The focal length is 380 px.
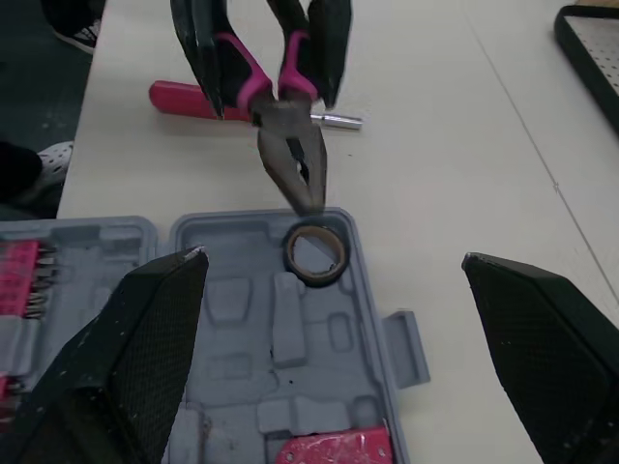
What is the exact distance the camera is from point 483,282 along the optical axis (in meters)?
0.09

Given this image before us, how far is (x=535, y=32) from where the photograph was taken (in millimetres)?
428

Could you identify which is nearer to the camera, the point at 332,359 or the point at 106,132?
the point at 332,359

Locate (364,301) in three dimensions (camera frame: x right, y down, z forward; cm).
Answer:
(3.3, 3.9, 23.1)

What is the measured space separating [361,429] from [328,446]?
20mm

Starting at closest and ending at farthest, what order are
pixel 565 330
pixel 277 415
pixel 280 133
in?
1. pixel 565 330
2. pixel 280 133
3. pixel 277 415

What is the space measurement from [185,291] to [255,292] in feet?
0.49

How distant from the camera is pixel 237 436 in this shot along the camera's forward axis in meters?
0.20

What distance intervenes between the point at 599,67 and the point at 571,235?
0.20 meters

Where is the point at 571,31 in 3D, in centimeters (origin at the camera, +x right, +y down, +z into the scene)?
(28.0, -22.0, 39.9)

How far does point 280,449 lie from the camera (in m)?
0.19

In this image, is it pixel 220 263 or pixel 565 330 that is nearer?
pixel 565 330

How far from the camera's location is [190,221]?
241mm

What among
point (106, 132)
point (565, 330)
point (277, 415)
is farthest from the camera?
point (106, 132)

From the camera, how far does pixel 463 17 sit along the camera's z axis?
0.42 meters

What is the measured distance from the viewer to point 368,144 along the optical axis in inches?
12.33

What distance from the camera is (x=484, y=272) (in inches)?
3.66

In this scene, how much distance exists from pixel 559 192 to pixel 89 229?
1.186 ft

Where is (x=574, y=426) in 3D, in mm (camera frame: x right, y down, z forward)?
(45, 32, 64)

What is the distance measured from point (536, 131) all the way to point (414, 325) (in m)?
0.26

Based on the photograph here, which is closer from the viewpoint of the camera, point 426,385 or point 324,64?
point 324,64

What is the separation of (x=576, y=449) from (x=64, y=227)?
260 mm

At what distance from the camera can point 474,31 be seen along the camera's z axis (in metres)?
0.41
